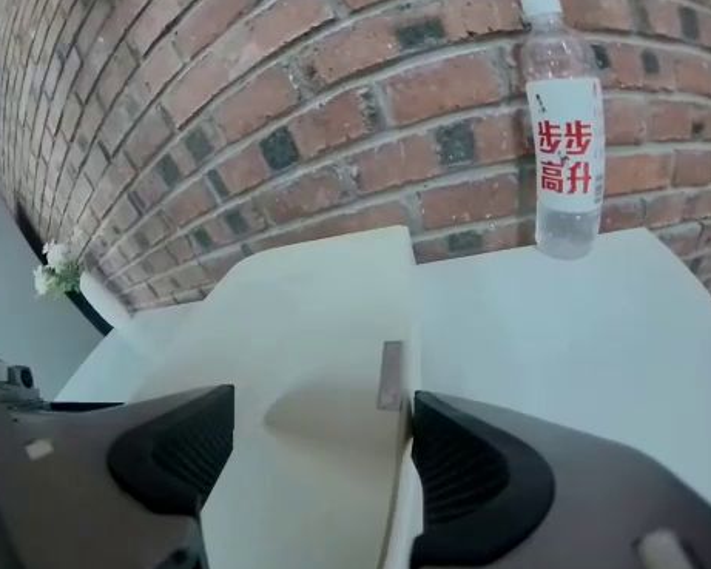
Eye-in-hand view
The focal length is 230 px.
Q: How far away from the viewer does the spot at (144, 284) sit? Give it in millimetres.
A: Around 455 millimetres
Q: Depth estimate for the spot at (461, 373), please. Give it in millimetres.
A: Around 172 millimetres
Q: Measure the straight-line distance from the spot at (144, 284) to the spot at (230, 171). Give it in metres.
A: Around 0.458 metres
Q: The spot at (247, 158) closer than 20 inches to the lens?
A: Yes
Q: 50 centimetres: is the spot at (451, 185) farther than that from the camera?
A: No
